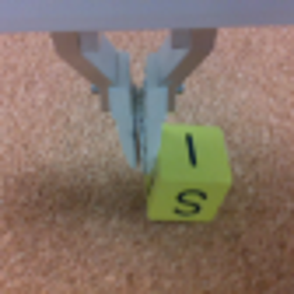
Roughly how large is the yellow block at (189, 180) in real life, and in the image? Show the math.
True size: about 4.5 cm
Endpoints: (189, 127), (189, 218)
Apparent size = 218 - 127 = 91 px
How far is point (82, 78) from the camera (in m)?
0.260
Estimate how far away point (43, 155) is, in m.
0.216
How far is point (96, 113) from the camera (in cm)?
24.0
